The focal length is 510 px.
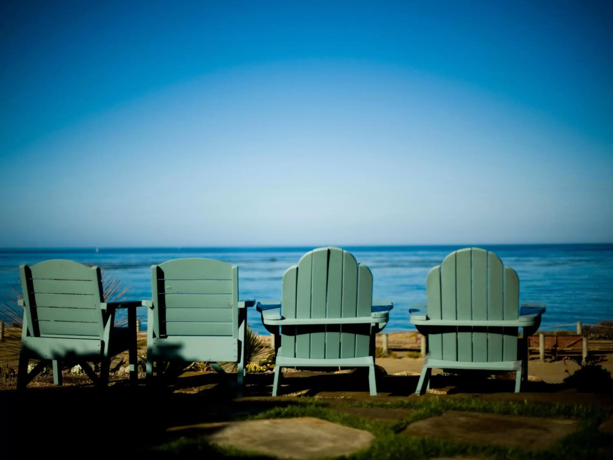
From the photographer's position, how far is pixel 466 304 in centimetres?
358

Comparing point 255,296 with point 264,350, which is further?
point 255,296

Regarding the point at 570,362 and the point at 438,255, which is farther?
the point at 438,255

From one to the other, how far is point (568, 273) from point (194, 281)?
1670 inches

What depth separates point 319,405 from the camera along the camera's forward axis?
306 cm

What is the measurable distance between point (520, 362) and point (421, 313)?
0.74m

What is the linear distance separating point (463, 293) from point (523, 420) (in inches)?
40.9

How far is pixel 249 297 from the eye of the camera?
3117 centimetres

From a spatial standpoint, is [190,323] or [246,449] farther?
[190,323]

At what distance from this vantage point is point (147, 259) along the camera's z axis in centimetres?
6272

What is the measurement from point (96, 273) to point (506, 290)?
2846 millimetres

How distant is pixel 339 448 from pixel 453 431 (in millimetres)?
612

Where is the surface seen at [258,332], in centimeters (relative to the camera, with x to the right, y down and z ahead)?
(-184, 397, 1978)

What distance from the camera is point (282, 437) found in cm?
245

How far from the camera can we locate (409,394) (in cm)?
400

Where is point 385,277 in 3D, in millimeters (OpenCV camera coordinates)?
(6130, 3691, 39875)

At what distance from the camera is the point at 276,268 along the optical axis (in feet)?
168

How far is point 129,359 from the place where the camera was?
12.8ft

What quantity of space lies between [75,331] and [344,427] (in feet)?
7.09

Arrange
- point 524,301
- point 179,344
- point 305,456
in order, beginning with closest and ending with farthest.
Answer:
point 305,456 < point 179,344 < point 524,301

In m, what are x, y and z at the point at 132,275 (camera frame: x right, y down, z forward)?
(-13.69, 3.56, 40.22)

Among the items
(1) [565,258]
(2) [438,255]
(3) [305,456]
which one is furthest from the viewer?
(2) [438,255]

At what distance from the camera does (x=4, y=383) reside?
4605mm
